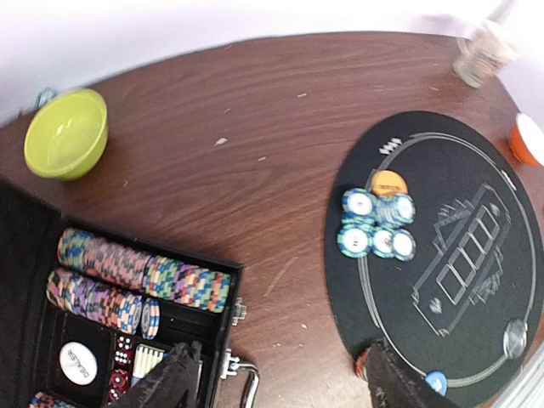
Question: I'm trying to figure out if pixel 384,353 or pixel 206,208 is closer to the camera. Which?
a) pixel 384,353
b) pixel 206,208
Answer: a

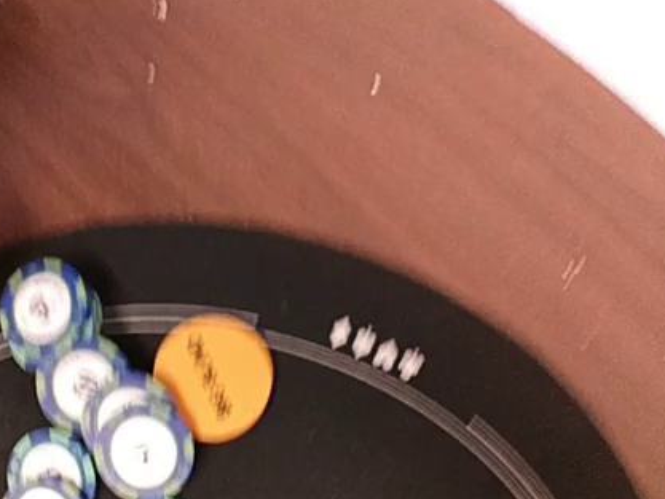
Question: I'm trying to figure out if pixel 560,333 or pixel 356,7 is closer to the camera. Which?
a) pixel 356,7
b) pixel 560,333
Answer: b

